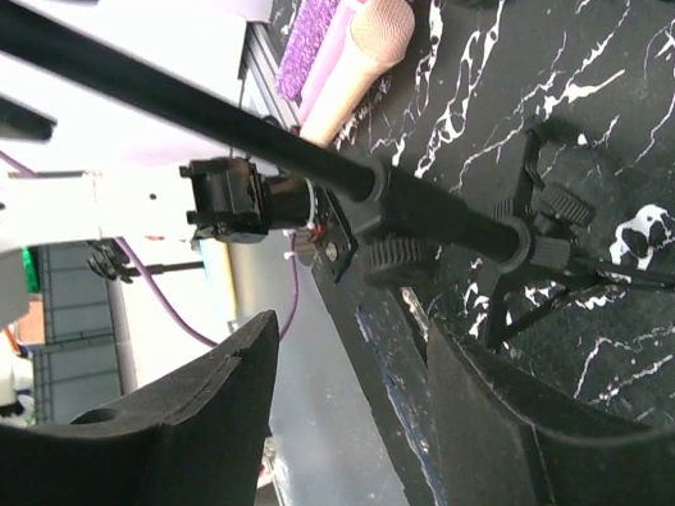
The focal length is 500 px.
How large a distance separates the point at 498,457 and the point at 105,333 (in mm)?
2656

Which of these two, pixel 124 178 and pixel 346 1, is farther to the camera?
pixel 124 178

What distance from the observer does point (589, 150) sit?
0.263 m

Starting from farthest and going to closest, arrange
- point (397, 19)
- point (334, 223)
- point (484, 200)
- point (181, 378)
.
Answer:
1. point (334, 223)
2. point (397, 19)
3. point (484, 200)
4. point (181, 378)

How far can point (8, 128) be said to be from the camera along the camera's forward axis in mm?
85

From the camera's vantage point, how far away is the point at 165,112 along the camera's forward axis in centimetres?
10.8

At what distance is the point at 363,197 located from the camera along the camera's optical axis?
144mm

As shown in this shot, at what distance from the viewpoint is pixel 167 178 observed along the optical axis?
494 millimetres

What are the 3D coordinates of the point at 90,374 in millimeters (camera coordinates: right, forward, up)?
(-1142, 2350, -563)

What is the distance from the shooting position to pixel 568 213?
0.643 ft

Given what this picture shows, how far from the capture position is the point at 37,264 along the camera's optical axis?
8.147 feet

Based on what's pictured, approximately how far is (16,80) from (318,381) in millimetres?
540

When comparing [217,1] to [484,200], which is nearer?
[484,200]

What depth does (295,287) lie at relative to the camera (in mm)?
669

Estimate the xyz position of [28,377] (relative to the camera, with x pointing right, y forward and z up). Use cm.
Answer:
(-138.1, 227.8, -55.6)

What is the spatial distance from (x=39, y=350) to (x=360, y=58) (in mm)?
2451

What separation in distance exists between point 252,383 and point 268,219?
439mm
